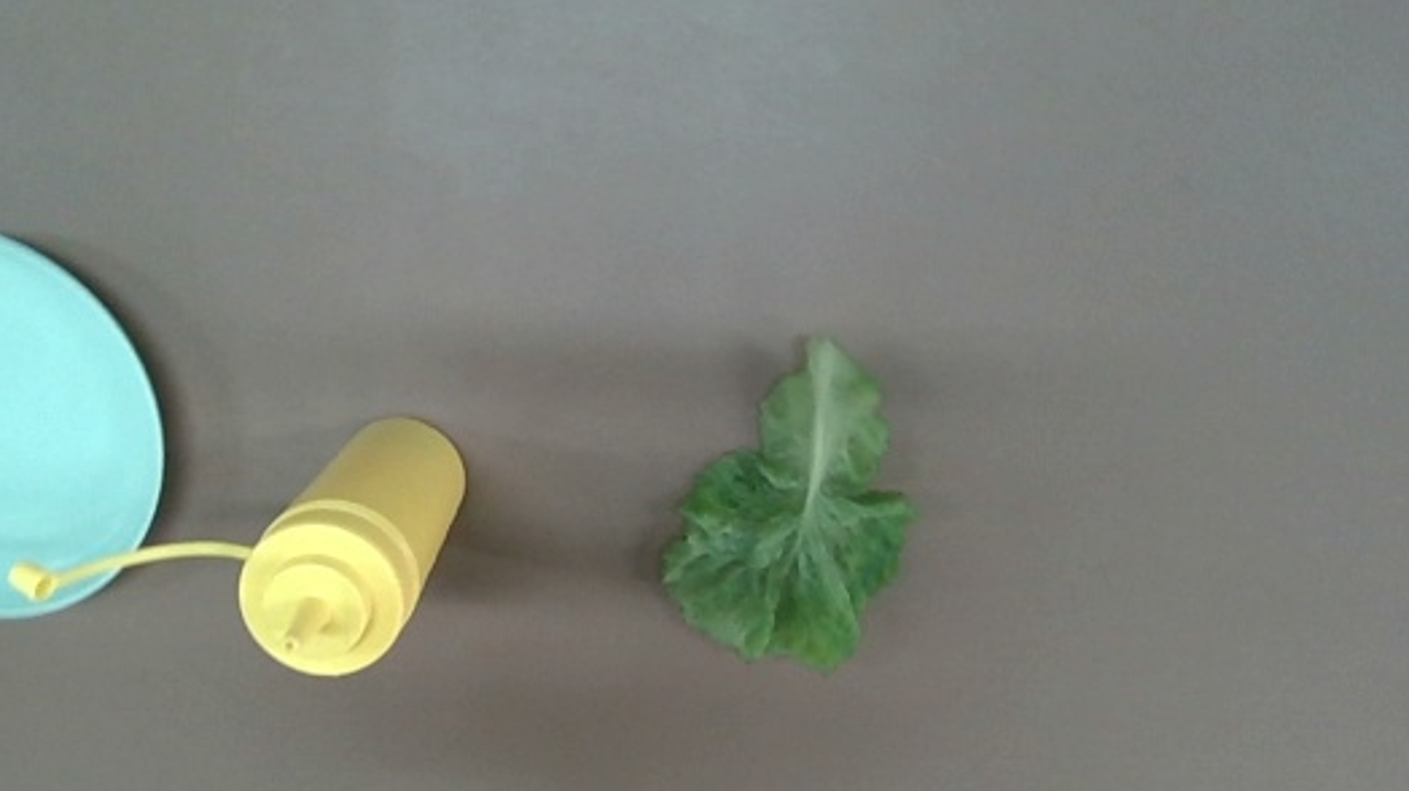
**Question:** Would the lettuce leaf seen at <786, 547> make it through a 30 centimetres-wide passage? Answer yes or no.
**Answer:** Yes

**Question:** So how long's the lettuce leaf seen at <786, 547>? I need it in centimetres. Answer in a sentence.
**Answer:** In real life, the lettuce leaf seen at <786, 547> is about 15.4 centimetres long.

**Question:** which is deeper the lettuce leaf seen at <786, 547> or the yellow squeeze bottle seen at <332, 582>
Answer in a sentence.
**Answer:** Of the two, the lettuce leaf seen at <786, 547> and the yellow squeeze bottle seen at <332, 582>, the farther is the lettuce leaf.

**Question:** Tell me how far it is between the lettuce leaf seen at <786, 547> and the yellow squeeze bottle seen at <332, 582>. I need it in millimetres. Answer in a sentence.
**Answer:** The Euclidean distance from the lettuce leaf seen at <786, 547> to the yellow squeeze bottle seen at <332, 582> measures 243 millimetres.

